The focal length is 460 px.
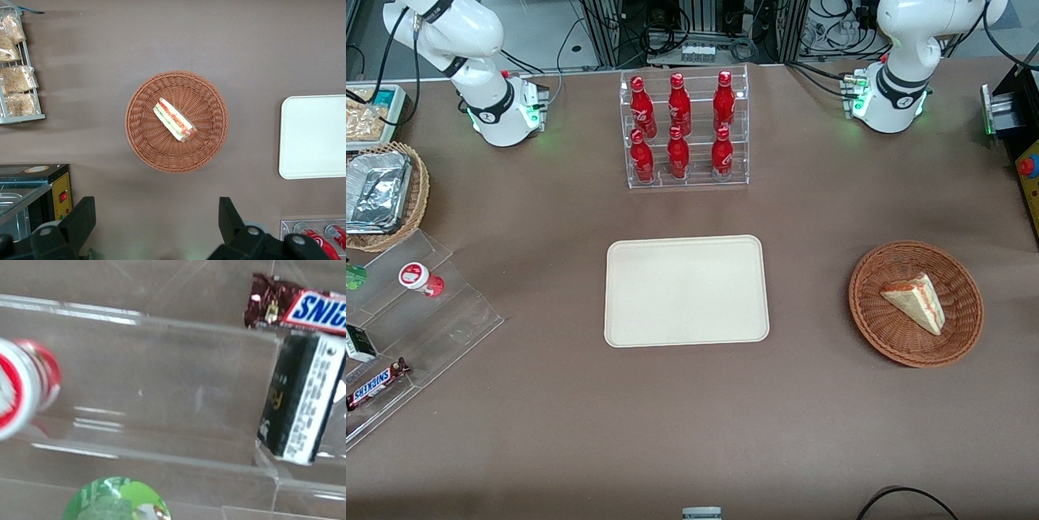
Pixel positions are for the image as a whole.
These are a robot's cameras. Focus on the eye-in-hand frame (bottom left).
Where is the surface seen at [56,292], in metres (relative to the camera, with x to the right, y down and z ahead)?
(-0.100, -0.084, 0.392)

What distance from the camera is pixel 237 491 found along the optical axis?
10.44 inches

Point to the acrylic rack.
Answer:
(114,377)

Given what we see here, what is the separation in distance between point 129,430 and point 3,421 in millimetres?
182

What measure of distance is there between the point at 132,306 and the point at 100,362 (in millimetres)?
56

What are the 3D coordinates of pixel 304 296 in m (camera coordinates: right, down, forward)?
(0.098, -0.069, 0.353)

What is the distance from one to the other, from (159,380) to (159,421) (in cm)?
3.7

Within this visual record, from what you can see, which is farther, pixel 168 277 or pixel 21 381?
pixel 168 277

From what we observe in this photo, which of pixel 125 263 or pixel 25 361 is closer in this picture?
pixel 25 361

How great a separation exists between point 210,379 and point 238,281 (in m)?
0.086

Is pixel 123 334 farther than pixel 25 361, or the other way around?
pixel 123 334

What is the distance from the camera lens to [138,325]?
0.396m

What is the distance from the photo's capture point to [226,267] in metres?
0.395

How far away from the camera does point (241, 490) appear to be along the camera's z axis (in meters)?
0.265

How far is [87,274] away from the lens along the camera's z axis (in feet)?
1.283

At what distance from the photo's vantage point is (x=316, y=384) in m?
0.263

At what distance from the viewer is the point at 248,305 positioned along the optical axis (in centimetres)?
36.6

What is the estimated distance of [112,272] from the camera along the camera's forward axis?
0.392 metres
